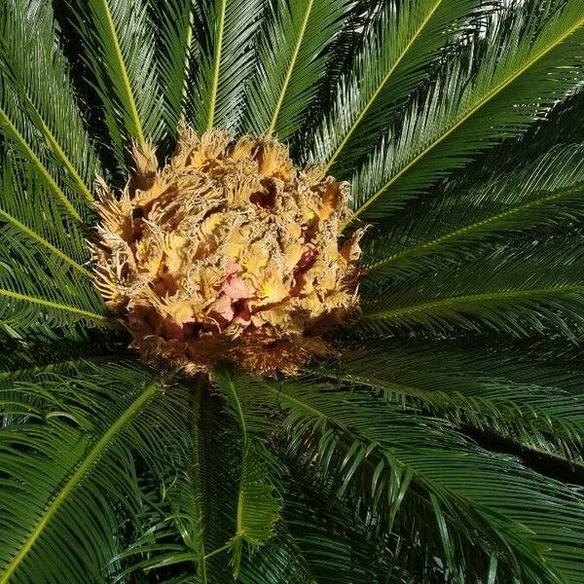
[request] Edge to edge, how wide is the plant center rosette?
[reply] About 1.2 feet.
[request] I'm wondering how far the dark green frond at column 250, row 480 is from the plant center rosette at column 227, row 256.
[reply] About 1.6 feet apart.
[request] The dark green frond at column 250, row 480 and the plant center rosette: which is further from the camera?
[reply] The plant center rosette is farther.
